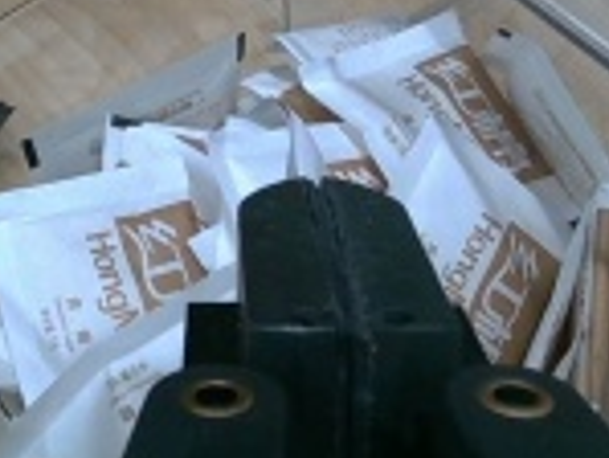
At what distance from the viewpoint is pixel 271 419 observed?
71 mm

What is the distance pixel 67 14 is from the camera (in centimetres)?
22.2

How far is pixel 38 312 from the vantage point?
7.44 inches

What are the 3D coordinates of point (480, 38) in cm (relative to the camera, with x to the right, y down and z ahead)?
(4.3, -4.7, 22.3)

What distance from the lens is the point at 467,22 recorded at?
0.218 meters

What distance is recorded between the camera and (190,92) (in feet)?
0.782

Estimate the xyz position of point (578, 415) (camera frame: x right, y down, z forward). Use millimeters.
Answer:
(22, 15, 73)

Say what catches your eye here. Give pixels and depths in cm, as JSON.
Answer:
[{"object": "sachets", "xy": [91, 263], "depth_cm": 19.5}]

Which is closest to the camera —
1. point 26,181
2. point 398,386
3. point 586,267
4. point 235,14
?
point 398,386

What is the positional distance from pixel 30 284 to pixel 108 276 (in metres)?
0.017

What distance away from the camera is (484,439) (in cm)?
6.9

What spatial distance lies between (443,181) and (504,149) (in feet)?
0.094

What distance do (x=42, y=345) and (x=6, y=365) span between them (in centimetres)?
1.0

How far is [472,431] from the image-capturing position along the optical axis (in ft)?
0.229

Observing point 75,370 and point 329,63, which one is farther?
point 329,63

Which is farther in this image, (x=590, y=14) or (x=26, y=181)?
(x=26, y=181)

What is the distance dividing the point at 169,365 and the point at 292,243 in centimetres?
8.1

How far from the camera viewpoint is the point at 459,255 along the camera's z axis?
20.4 centimetres
